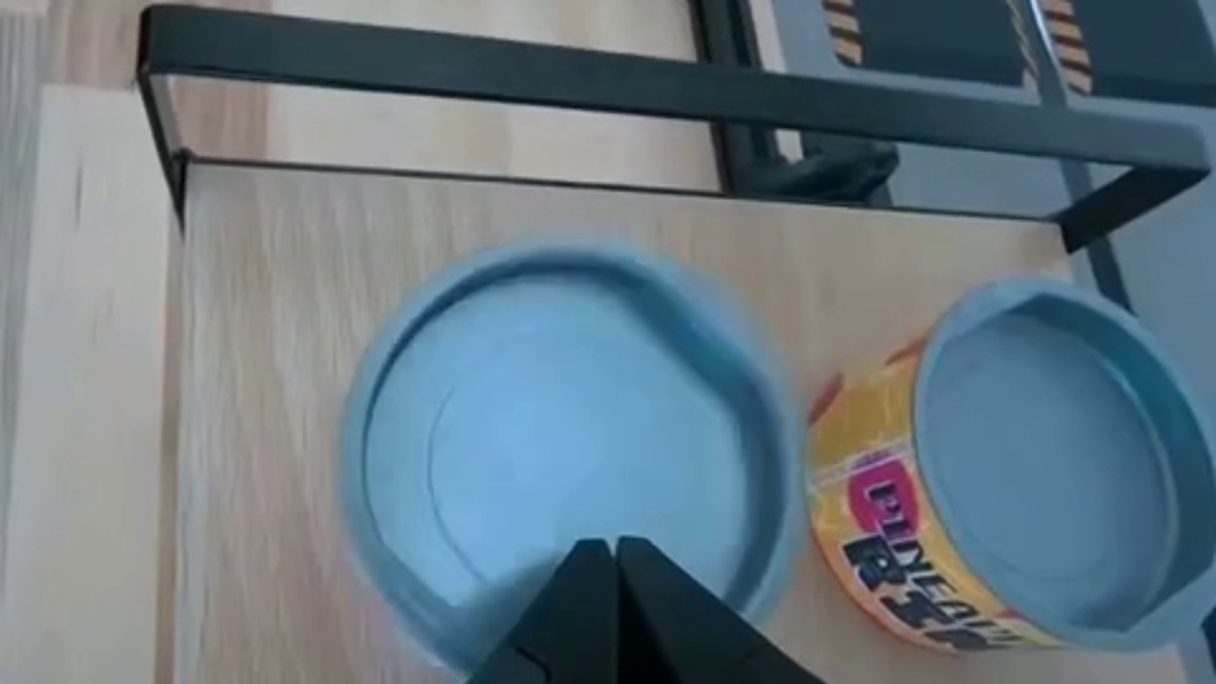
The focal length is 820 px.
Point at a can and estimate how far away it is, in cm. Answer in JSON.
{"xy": [1023, 488], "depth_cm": 12.5}
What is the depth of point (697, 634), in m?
0.077
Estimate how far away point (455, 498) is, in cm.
12.9
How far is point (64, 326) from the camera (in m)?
0.269
